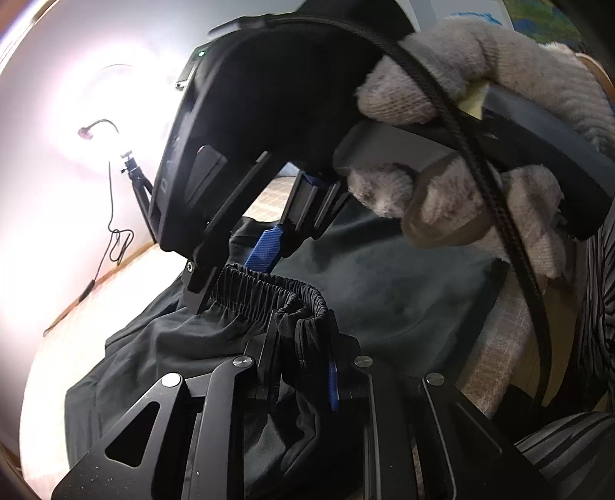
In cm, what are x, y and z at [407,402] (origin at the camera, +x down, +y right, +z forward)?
(5.1, 3.6, 6.3)

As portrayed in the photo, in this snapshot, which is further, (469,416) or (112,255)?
(112,255)

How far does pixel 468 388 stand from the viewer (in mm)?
116

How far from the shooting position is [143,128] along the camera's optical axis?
15.20 inches

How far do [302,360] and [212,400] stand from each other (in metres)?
0.046

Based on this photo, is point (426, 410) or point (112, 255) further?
point (112, 255)

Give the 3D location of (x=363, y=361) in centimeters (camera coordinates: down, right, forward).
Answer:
(3.9, 2.2, 7.7)

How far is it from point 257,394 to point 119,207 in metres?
0.552

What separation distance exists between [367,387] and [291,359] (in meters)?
0.041

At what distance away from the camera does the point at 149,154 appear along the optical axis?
42.2cm

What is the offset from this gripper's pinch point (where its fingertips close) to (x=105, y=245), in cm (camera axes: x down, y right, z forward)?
(-5.6, -47.0, 28.3)

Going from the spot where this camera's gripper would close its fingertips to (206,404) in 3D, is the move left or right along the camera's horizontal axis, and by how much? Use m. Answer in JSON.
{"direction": "left", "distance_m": 0.028}

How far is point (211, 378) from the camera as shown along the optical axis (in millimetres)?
67

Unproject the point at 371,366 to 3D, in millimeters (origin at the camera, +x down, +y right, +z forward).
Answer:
(40, 24, 74)

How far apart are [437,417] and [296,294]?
0.328 feet

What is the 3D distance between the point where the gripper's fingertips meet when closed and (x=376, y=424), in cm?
8.5

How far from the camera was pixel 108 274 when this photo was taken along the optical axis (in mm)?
434

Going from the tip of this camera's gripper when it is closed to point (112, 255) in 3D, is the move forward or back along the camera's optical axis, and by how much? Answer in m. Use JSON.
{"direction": "forward", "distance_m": 0.300}

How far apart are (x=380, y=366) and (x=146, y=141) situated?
0.584 meters

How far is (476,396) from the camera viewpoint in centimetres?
10.7

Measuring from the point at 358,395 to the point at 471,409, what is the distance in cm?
3.9

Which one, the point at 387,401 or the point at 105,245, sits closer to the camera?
the point at 387,401

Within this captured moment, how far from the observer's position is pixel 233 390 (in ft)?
0.204

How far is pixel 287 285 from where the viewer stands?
14.0 cm

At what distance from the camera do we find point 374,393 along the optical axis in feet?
0.201
